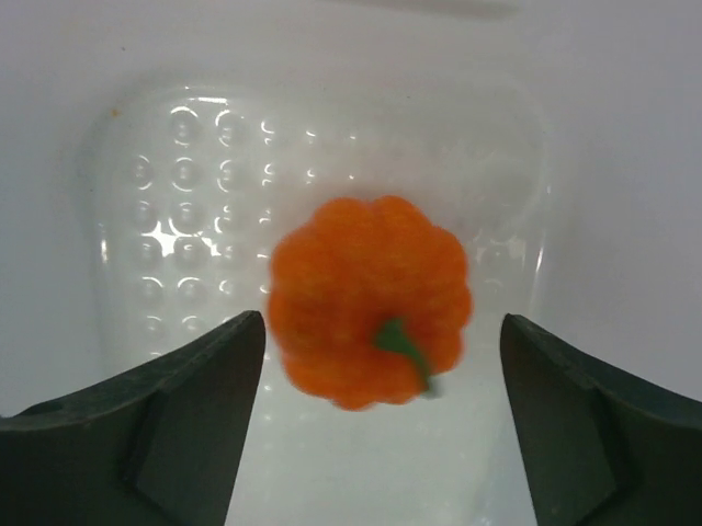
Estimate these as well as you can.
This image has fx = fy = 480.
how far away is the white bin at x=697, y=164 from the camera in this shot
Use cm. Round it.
22 centimetres.
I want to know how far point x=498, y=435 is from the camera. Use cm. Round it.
26 centimetres.
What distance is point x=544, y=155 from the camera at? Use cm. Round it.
21 centimetres.
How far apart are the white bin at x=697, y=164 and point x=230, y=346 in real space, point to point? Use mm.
239 millimetres.
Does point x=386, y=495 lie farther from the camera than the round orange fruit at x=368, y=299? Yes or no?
Yes.
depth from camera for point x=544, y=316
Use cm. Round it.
24 centimetres.
